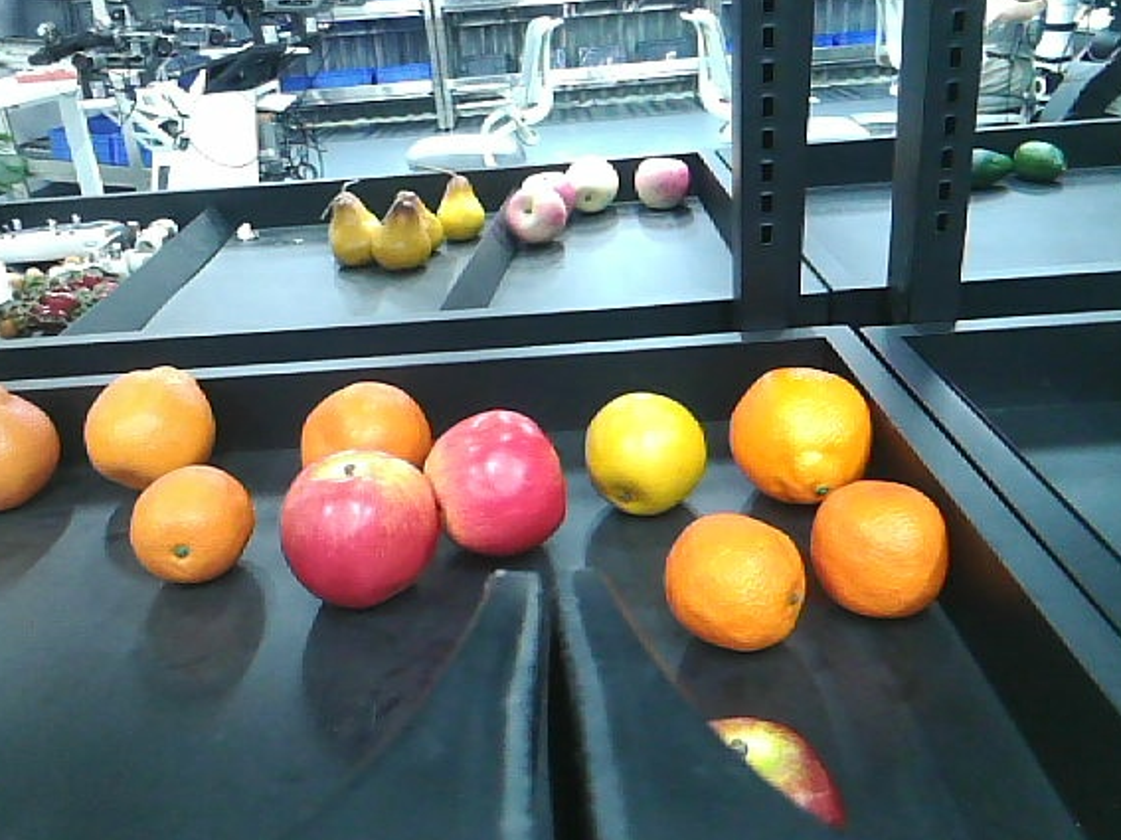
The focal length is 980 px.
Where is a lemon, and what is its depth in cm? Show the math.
Position in the image: (647, 441)
Edges: (646, 392), (646, 514)
Apparent size = 514 - 392 = 122 px
Real size: about 8.4 cm
Distance from the camera = focal length * real size / apparent size = 980 * 8.4 / 122 = 67.5 cm
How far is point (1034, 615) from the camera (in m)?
0.453
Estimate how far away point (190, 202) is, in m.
1.565
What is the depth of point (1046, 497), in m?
0.540
